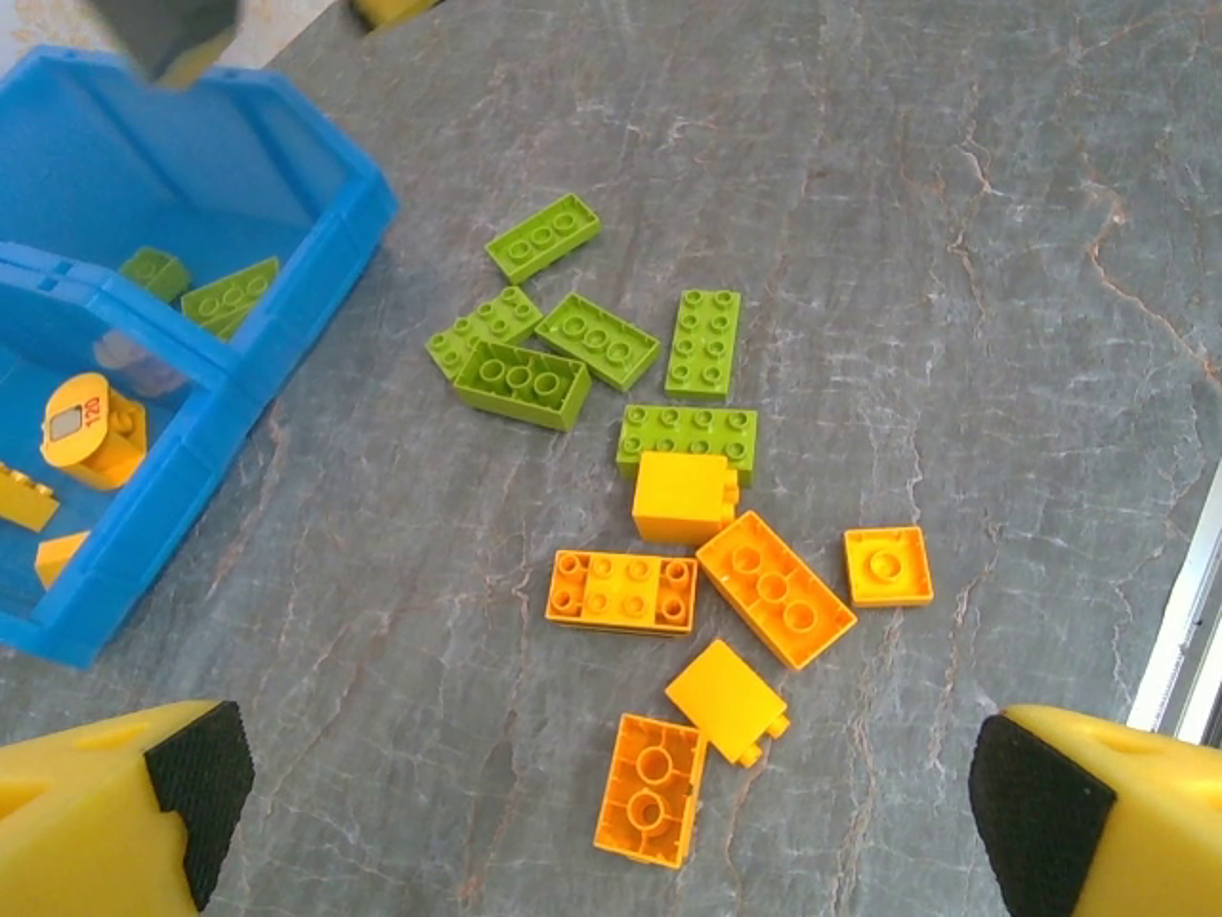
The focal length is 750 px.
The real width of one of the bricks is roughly 3.5 cm.
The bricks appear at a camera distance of 31.4 cm.
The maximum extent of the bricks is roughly 6.5 cm.
